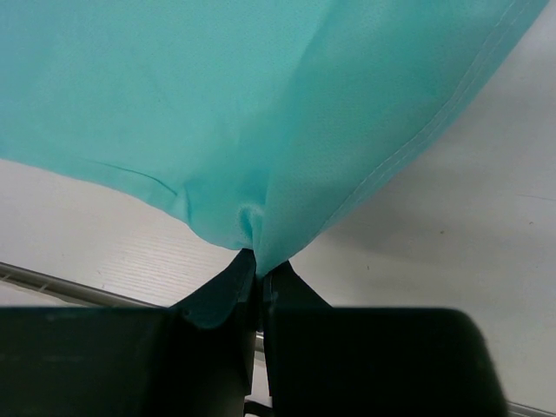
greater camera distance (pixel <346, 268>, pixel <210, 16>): Pixel <346, 268>
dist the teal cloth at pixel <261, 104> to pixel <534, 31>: 4.6 inches
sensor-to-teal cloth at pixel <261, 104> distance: 7.0 inches
